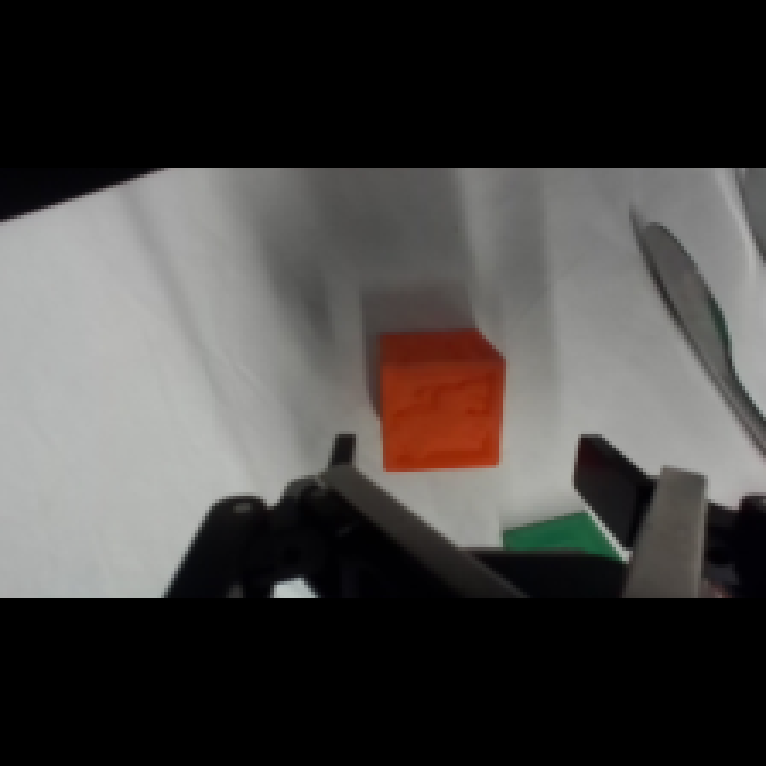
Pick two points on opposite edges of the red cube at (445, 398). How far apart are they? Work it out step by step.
Physical size ≈ 5.6 cm
Endpoints: (377, 398), (500, 398)
Size in the image = 500 − 377 = 123 px
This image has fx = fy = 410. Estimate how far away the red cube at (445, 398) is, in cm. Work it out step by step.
Depth = focal length × physical size / size in the image = 410 × 5.6 / 123 = 18.7 cm
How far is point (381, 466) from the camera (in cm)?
25.3
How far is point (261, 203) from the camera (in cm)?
20.4
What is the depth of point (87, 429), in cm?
23.9
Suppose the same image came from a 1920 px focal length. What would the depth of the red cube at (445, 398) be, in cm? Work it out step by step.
Depth = focal length × physical size / size in the image = 1920 × 5.6 / 123 = 87.4 cm
